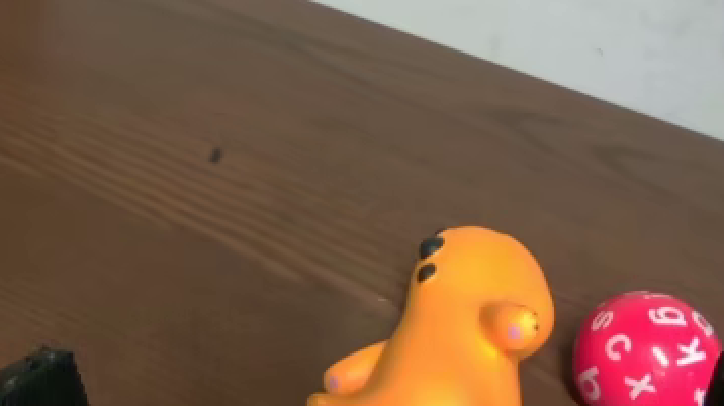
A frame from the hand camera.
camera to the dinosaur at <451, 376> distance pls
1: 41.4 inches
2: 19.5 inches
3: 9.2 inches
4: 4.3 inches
3
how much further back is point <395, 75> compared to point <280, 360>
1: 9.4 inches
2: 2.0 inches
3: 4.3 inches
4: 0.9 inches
1
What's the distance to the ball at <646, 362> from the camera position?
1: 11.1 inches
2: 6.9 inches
1
